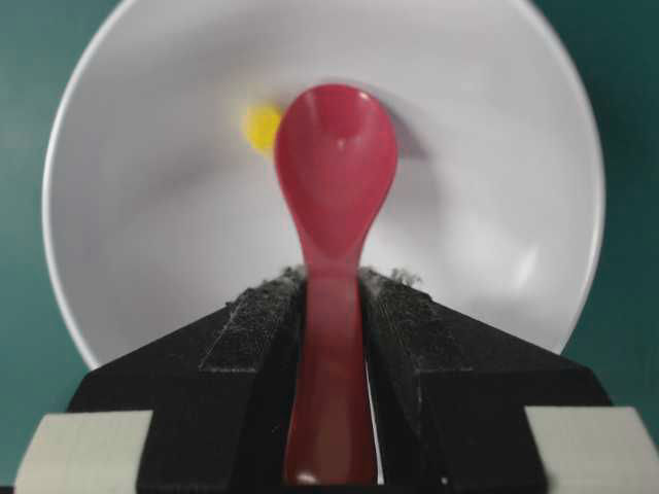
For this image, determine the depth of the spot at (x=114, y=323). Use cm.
Around 20.2 centimetres
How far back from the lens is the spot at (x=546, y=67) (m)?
Around 0.185 metres
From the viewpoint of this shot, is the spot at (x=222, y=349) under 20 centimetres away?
Yes
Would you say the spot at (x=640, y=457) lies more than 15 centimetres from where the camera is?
No
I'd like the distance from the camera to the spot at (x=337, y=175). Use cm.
Around 18.8 centimetres
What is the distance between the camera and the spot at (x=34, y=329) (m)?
Around 0.264 metres
